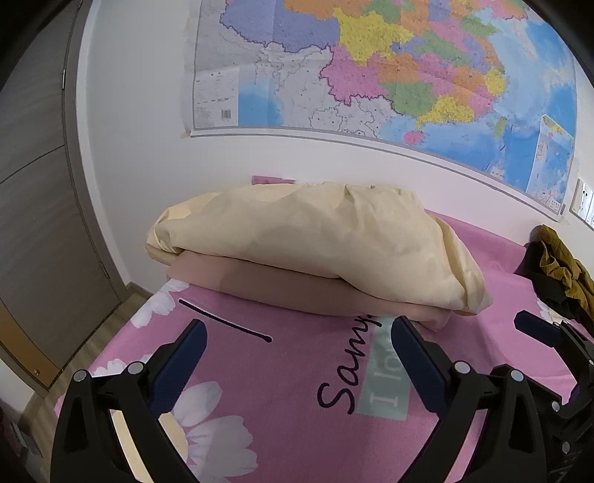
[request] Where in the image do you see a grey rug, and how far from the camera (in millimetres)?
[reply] Not in view.
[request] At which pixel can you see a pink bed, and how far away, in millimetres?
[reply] (x=297, y=372), 183 mm
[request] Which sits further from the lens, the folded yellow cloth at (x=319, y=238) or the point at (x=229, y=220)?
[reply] The point at (x=229, y=220).
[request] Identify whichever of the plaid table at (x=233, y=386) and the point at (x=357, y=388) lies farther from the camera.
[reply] No plaid table in this image.
